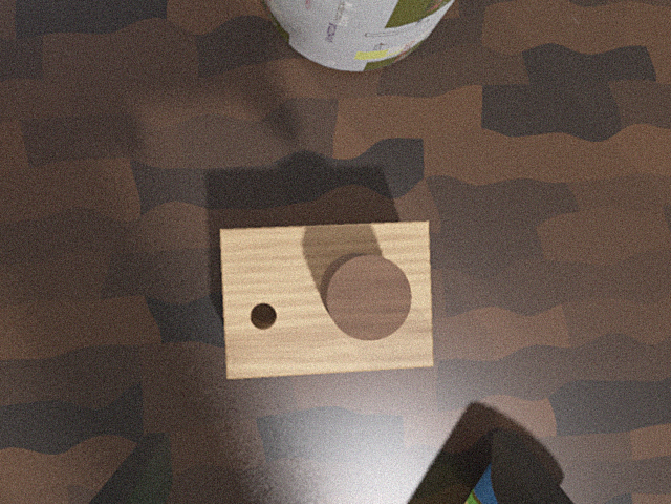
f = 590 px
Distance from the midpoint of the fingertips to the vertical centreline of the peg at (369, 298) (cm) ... 2.5
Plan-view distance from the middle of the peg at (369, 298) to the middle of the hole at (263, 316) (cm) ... 3.1
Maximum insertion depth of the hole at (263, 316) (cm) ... 1.6
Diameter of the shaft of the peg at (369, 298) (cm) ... 2.4
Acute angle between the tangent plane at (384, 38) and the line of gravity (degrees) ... 0
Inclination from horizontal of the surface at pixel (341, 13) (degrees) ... 90
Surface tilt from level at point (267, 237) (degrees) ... 0
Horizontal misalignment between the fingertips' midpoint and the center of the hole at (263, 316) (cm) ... 1.8
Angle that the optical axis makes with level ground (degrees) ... 84
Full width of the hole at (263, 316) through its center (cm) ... 0.9
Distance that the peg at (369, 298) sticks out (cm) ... 2.7
